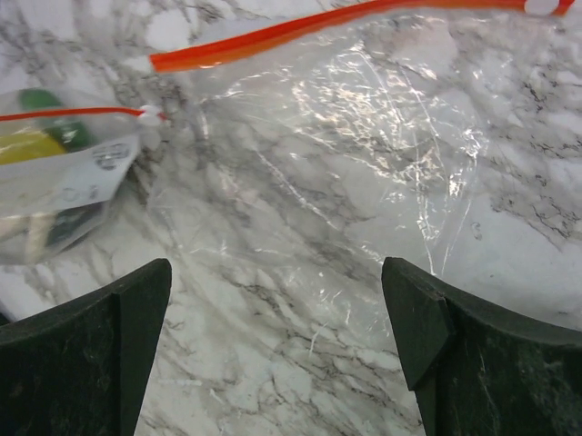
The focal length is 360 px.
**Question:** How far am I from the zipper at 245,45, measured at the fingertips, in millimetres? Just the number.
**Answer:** 218

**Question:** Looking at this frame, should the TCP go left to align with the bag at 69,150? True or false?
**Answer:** true

